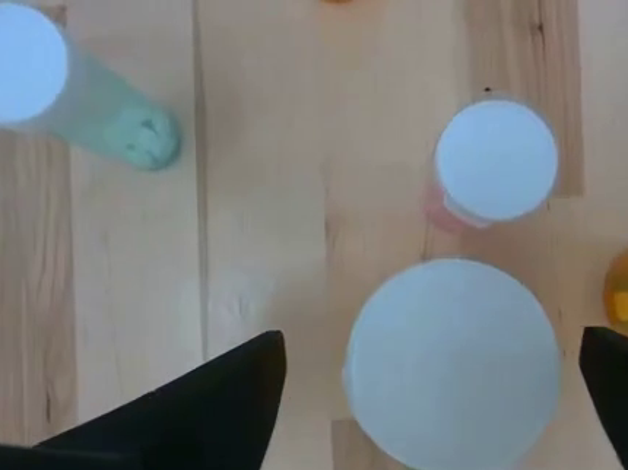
hand-frame displacement to the wide white cap seen at 8,59 ... 3.6 inches left, 2.5 inches up, 0.5 inches forward
